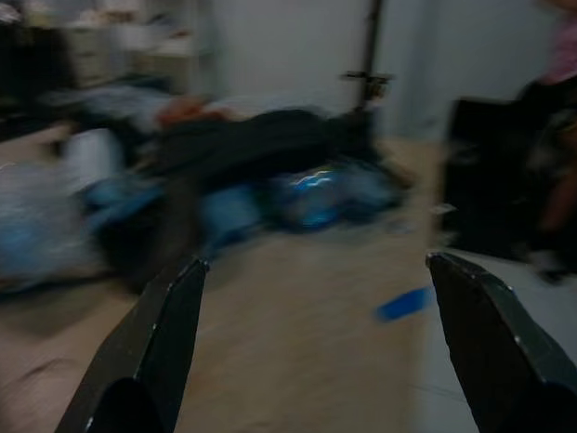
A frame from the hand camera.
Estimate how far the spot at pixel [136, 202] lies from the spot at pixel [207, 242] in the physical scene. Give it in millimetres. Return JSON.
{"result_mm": 80}

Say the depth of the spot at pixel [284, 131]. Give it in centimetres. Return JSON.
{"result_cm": 44.0}

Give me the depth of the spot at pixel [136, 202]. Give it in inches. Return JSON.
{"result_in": 14.3}

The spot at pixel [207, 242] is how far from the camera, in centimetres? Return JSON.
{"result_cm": 35.5}

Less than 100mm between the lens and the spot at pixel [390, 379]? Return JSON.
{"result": false}

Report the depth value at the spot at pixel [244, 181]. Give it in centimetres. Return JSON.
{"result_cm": 41.1}

